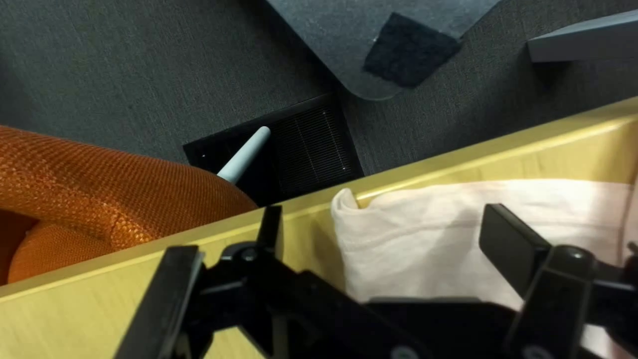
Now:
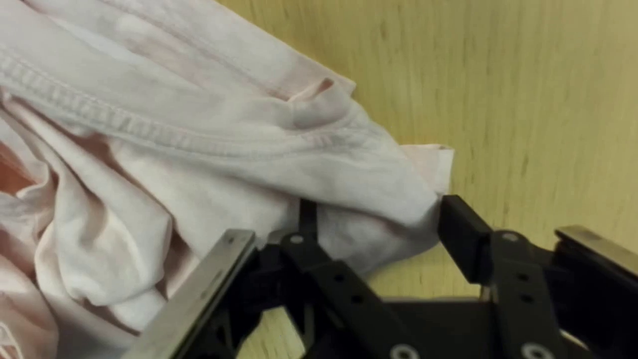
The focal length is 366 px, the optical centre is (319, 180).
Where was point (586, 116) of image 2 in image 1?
out of view
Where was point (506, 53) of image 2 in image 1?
out of view
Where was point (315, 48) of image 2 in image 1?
out of view
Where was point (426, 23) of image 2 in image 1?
out of view
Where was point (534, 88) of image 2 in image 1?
out of view
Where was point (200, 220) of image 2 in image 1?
out of view
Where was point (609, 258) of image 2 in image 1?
on the gripper
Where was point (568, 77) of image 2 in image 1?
out of view
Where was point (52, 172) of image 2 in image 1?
out of view
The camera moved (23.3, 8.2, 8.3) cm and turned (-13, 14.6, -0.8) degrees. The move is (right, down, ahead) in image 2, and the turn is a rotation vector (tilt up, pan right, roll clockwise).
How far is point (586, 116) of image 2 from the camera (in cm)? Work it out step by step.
Same point in image 1: out of view, so can't triangulate
Depth ≈ 18.2 cm
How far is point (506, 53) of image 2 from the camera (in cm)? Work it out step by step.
Same point in image 1: out of view, so can't triangulate
Depth ≈ 16.3 cm
